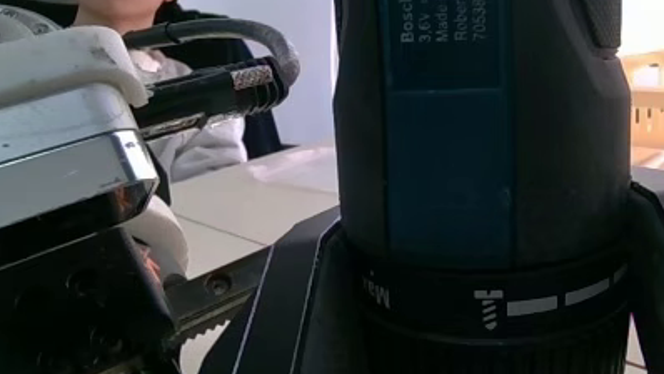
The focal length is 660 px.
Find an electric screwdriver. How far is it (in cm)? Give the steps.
Position in the image: (484, 96)
Edges: (336, 135), (628, 126)
Span in the image = √((628 - 336)² + (135 - 126)²) = 292 px
Physical span ≈ 3.4 cm
Distance from the camera = focal length · physical span / span in the image = 660 · 3.4 / 292 = 7.7 cm
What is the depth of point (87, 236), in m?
0.118
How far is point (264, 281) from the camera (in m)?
0.078
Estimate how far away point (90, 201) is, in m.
0.095
